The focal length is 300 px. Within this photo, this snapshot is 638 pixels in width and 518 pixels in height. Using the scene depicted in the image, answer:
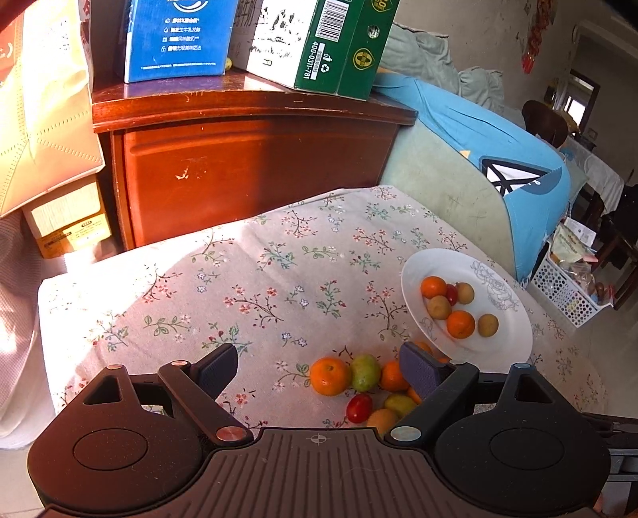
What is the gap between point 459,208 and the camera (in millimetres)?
464

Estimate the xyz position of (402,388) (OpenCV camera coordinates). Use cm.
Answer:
(7.1, 9.6, 23.6)

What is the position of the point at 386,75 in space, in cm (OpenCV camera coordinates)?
(13.1, -39.2, 47.7)

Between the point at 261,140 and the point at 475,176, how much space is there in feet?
1.113

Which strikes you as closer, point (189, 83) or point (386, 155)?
point (189, 83)

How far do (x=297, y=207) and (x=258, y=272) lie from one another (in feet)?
0.478

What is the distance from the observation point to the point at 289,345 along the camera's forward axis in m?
0.261

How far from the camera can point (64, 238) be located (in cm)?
32.8

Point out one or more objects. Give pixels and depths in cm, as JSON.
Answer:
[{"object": "plate", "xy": [506, 335], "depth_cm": 32.4}, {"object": "red-brown wooden cabinet", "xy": [247, 167], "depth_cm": 34.1}, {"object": "flowered cloth", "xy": [223, 295], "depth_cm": 28.3}, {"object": "blue carton", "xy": [175, 40], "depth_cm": 23.6}, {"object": "white basket", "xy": [566, 291], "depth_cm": 96.8}, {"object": "green box", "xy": [330, 44], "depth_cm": 26.4}]

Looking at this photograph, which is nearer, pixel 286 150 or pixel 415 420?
pixel 415 420

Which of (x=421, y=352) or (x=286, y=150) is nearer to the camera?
(x=421, y=352)

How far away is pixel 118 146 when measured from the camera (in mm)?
223

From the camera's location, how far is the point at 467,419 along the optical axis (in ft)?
0.201

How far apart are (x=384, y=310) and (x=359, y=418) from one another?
13.6 centimetres

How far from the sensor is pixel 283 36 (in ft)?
0.919

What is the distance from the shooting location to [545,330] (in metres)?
0.353

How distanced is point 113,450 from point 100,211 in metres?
0.447

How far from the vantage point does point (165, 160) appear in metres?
0.264
